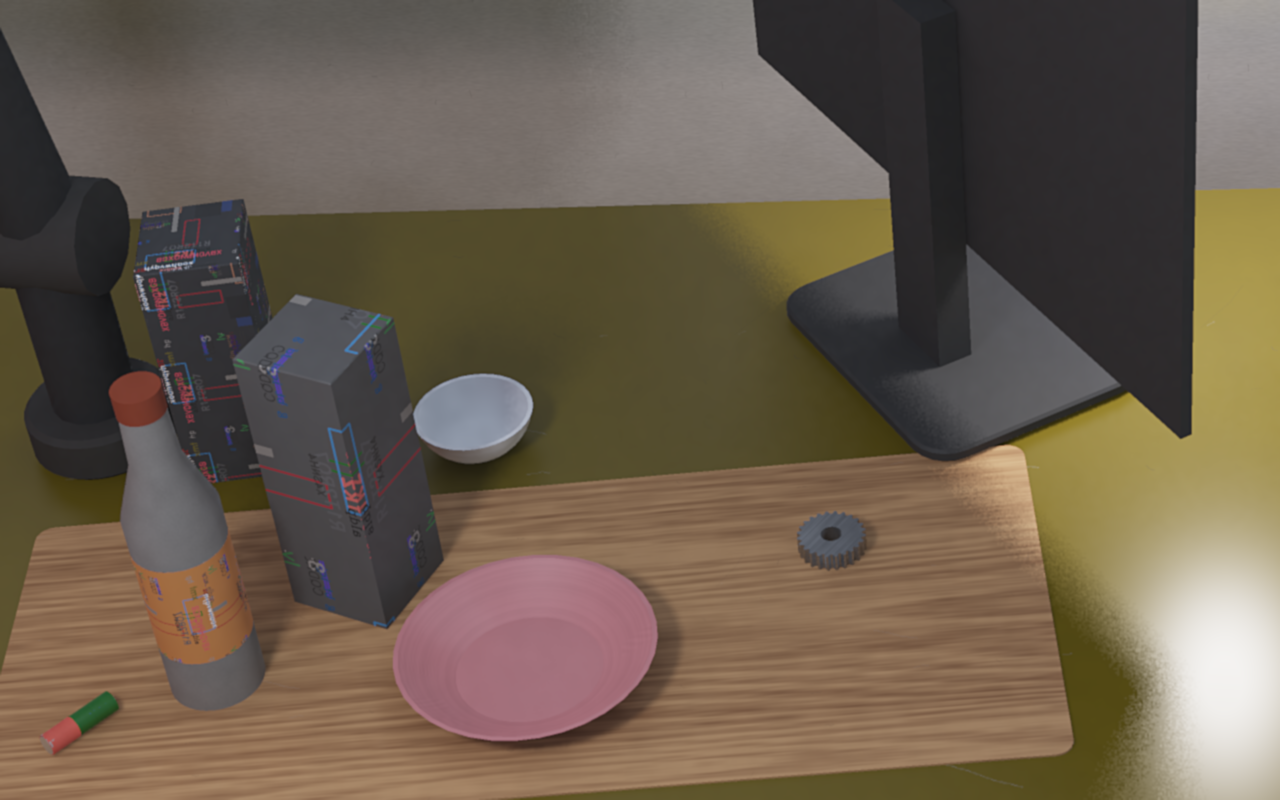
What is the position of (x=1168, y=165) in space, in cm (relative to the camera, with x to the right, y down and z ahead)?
(29.5, -13.1, 153.7)

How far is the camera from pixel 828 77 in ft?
6.336

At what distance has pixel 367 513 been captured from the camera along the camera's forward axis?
168.5cm

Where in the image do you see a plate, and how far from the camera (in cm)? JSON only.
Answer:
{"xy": [525, 647], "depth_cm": 170.6}

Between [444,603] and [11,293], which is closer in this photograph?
[444,603]

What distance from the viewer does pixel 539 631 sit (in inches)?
67.56

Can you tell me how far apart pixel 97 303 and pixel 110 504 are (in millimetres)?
139

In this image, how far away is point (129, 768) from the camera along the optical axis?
1668 millimetres

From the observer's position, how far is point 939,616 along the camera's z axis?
1.692 m

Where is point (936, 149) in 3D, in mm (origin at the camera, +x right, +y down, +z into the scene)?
(189, -160, 1762)

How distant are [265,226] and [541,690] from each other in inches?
22.98

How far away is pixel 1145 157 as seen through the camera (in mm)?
1558

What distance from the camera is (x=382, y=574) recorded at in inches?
67.61

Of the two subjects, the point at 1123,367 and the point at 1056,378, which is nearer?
the point at 1123,367

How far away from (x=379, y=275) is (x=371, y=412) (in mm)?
397

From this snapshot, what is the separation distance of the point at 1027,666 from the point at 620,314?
0.463m

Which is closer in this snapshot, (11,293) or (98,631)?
(98,631)

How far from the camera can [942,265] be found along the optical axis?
1818 mm
